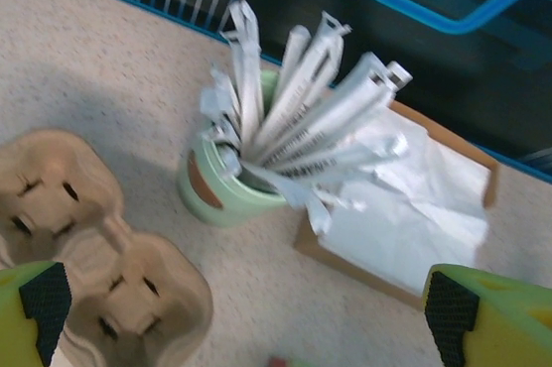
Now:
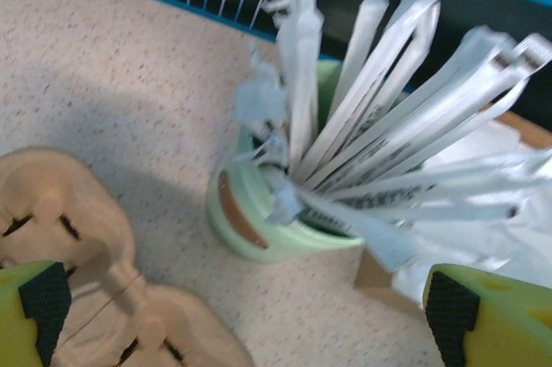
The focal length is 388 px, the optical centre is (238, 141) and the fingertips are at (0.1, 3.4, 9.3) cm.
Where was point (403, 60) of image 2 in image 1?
[322, 73]
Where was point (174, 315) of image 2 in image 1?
[152, 255]
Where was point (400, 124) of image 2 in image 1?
[316, 118]
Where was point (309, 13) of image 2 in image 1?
[253, 41]
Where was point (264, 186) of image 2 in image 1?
[220, 159]
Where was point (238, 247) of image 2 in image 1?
[201, 212]
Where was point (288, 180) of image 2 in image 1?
[239, 156]
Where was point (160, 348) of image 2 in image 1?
[140, 283]
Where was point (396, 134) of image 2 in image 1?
[313, 125]
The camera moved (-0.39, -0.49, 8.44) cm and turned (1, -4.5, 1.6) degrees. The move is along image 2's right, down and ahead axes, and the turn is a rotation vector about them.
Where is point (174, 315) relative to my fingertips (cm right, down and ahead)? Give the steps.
In image 1: (152, 255)
Lens distortion: small
Corrected for the turn = (152, 255) rotated by (-1, 4.5, -1.6) degrees = (186, 263)
Disparity in y = 263 − 315 = -52 px
Pixels from centre = 263 − 141 = 122 px
Depth = (focal length × move down − pixels from centre × move ahead) ÷ disparity = (388 × (-0.49) − 122 × 8.44) ÷ (-52) = (-190.12 − 1029.68) ÷ (-52) = -1219.8 ÷ (-52) = 23.5 cm
Right of the camera ≈ -3.9 cm
Down from the camera ≈ 10.7 cm
From the fingertips = (right, down, depth) − fingertips = (-3.9, 10.7, 23.5) − (0.1, 3.4, 9.3) = (-4.0, 7.3, 14.2) cm
Between the fingers? no
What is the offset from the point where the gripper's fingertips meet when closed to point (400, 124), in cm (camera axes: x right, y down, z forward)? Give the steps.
In image 1: (316, 118)
Lens distortion: small
Corrected for the turn = (316, 118) rotated by (-1, 4.5, -1.6) degrees = (348, 122)
Disparity in x = 348 − 400 = -52 px
Pixels from centre = 348 − 238 = 110 px
Depth = (focal length × move right − pixels from centre × move ahead) ÷ disparity = (388 × (-0.39) − 110 × 8.44) ÷ (-52) = (-151.32 − 928.4) ÷ (-52) = -1079.72 ÷ (-52) = 20.8 cm
Right of the camera = (x − centre x) × depth ÷ focal length = (400 − 238) × 20.8 ÷ 388 = 8.7 cm
Down from the camera = (y − centre y) × depth ÷ focal length = (124 − 141) × 20.8 ÷ 388 = -0.9 cm
From the fingertips = (right, down, depth) − fingertips = (8.7, -0.9, 20.8) − (0.1, 3.4, 9.3) = (8.6, -4.3, 11.5) cm
Between the fingers? no
